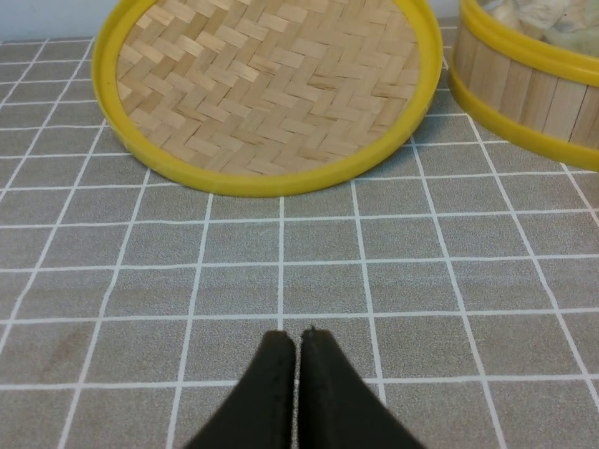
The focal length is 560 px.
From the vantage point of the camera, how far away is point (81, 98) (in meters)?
0.478

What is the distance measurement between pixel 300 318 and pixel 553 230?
0.164 metres

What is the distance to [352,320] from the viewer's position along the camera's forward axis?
291 millimetres

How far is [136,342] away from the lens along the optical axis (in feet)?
0.930

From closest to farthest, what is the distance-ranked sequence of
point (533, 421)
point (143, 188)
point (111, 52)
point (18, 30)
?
point (533, 421), point (143, 188), point (111, 52), point (18, 30)

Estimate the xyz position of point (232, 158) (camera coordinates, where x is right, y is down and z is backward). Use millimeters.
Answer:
(-46, -46, -389)

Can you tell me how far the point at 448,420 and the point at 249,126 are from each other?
246 mm

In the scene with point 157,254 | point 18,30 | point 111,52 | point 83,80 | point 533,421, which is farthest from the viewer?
point 18,30

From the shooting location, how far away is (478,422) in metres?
0.248

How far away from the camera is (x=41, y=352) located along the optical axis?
0.280m

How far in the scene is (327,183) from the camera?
0.370m

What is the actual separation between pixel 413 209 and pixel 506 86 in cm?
11.6

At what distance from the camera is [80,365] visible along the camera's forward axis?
0.897 feet

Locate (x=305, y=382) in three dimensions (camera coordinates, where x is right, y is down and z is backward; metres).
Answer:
(0.001, 0.028, -0.098)

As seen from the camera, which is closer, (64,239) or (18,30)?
(64,239)

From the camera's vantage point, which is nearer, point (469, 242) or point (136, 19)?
point (469, 242)

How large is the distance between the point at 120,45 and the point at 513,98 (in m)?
0.290

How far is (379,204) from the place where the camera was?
361mm

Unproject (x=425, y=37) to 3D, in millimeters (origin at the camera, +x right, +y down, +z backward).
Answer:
(95, -141, -430)

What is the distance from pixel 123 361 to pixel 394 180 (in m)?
0.207

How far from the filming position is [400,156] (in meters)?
0.401

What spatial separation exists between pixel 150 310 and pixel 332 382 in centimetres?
22.6

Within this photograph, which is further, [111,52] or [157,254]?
[111,52]
